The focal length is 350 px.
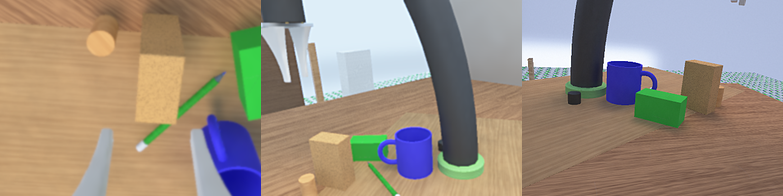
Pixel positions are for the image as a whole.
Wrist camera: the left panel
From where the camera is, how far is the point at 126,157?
457 millimetres

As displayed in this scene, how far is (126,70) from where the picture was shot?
0.389 metres

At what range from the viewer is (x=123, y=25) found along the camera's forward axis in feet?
1.185

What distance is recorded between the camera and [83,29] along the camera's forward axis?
1.200 ft

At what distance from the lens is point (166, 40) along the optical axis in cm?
29.6

